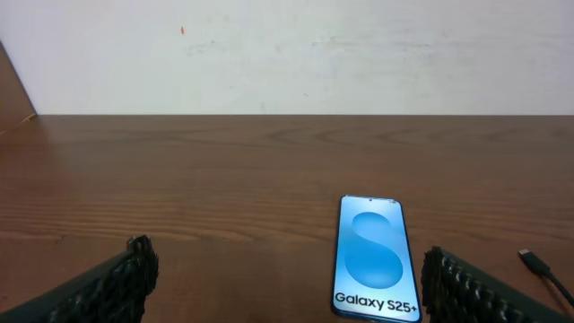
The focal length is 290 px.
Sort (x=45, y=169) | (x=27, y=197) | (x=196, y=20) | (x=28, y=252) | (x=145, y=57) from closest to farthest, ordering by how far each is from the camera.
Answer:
(x=28, y=252) < (x=27, y=197) < (x=45, y=169) < (x=196, y=20) < (x=145, y=57)

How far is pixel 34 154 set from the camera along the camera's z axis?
483 mm

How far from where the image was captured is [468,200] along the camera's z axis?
0.373 meters

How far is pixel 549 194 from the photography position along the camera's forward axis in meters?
0.382

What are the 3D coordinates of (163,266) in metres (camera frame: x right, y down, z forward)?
(-0.127, 0.105, 0.293)

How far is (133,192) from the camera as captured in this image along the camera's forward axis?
0.396 metres

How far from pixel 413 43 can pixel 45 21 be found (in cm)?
68.1

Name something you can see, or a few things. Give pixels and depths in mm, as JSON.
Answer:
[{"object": "phone", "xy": [377, 260], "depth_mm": 284}]

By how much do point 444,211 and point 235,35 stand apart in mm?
452

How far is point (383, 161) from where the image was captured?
0.454 metres

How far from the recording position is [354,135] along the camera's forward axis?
1.729 feet

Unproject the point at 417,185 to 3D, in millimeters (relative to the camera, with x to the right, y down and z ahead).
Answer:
(177, 32, 402)

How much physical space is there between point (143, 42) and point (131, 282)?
57.5cm

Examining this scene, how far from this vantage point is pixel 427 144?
19.65 inches

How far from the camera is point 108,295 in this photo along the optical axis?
77 millimetres

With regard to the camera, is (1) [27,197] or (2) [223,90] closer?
(1) [27,197]

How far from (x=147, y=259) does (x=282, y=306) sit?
189 mm

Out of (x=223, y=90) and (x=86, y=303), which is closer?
(x=86, y=303)
